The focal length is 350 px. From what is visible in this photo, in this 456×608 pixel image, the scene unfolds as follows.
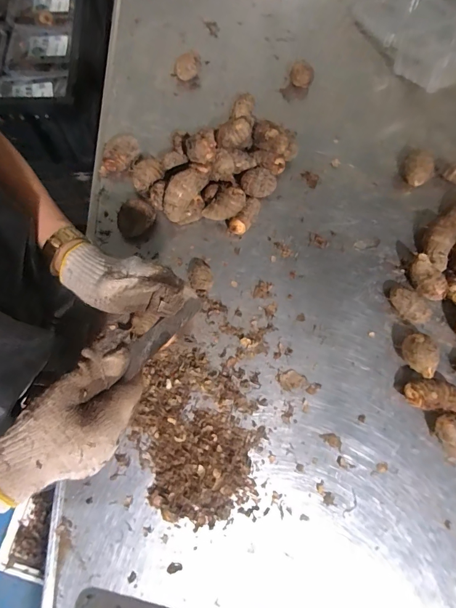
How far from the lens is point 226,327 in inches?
21.71

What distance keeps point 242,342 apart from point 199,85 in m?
0.492

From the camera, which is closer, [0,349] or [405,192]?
[0,349]

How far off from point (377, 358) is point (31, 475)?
0.478 m

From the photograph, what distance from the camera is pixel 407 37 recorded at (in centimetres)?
66.8

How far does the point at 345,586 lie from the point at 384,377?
0.274 m

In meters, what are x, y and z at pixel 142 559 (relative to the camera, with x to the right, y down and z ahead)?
(-0.115, 0.329, 0.485)

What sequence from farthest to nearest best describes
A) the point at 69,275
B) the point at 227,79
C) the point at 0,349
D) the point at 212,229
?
1. the point at 227,79
2. the point at 212,229
3. the point at 69,275
4. the point at 0,349

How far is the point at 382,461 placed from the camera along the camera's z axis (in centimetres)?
53.6

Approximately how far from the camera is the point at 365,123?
660mm

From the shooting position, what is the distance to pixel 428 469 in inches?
21.32

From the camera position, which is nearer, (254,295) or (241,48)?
(254,295)

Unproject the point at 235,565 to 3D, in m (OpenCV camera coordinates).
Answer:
(0.006, 0.337, 0.497)

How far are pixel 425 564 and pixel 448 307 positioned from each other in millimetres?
361

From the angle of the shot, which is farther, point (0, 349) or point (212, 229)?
point (212, 229)

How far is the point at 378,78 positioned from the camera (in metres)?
0.685

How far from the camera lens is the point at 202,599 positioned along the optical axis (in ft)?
1.587

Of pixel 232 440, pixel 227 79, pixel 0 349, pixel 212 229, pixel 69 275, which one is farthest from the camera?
pixel 227 79

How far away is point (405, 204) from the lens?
63.1cm

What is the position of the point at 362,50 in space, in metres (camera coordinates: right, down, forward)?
(0.270, -0.519, 0.691)

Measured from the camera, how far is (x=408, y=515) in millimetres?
528

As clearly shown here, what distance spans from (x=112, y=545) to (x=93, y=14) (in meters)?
1.103

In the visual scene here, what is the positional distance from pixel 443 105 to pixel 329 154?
251 millimetres
